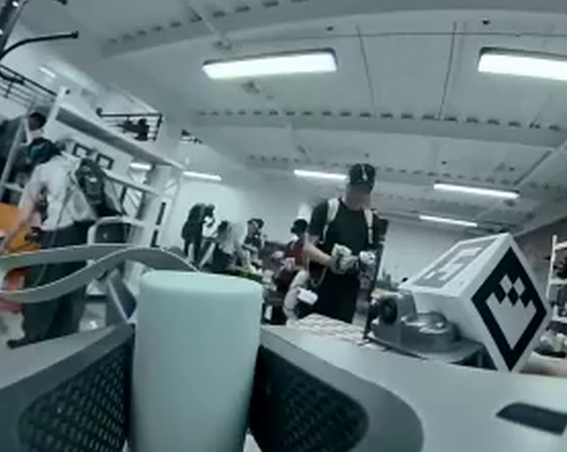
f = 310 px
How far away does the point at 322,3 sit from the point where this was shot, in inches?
75.3 in
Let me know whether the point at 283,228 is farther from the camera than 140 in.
yes
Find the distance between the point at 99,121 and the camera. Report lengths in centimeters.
244.1 cm
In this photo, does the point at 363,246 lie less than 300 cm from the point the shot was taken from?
yes
